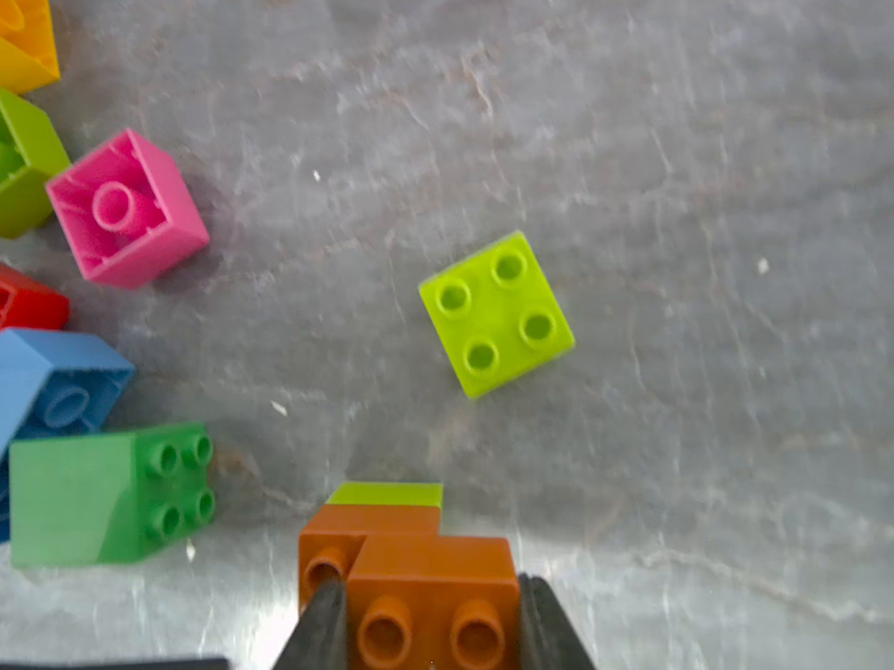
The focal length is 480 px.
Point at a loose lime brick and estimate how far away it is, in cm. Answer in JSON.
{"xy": [496, 312], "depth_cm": 12.6}
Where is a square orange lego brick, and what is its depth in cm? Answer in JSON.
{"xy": [431, 646], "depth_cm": 8.4}
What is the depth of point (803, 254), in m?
0.14
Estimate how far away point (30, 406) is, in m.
0.13
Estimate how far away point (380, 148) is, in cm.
15.4
